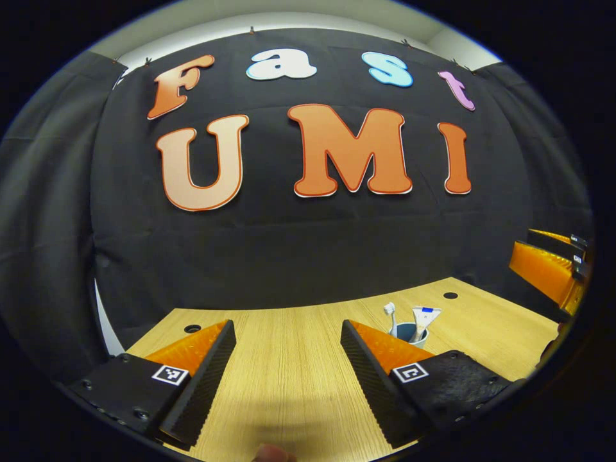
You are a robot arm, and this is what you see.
camera to pixel (267, 389) distance pls
In inches, please. Answer: Approx. 8.5 in
How far does pixel (110, 202) lie from the point of view of this shot in inches? Answer: Approx. 15.7 in
What's the distance from my viewpoint to pixel (383, 192) in inches? Answer: Approx. 19.2 in
Report the depth value at pixel (127, 233). In inches, please. Answer: Approx. 16.9 in
is pixel (212, 300) closer than 10 in to the camera Answer: No
Tell me the distance from the viewpoint to pixel (256, 372). In inches, please. Answer: Approx. 10.2 in
I'd like to know the distance between pixel (256, 372) and pixel (110, 202). In inches, please. Answer: Approx. 25.7 in
Let me check the distance from pixel (383, 192) to pixel (212, 300). In inches, please. Answer: Approx. 22.6 in
